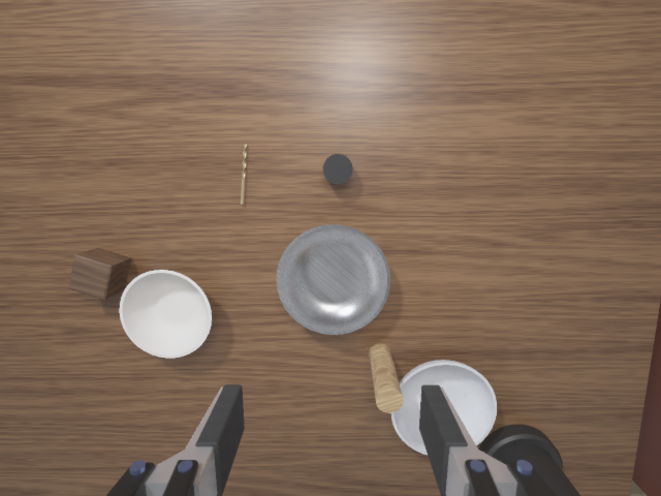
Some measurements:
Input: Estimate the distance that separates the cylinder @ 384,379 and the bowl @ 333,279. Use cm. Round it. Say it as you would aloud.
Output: Eleven centimetres
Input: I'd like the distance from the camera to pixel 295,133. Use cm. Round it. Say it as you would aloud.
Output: Thirty-seven centimetres
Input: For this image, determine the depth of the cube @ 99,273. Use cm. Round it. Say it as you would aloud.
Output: Thirty-seven centimetres
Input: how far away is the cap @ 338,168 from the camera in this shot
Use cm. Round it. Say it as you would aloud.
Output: Thirty-six centimetres
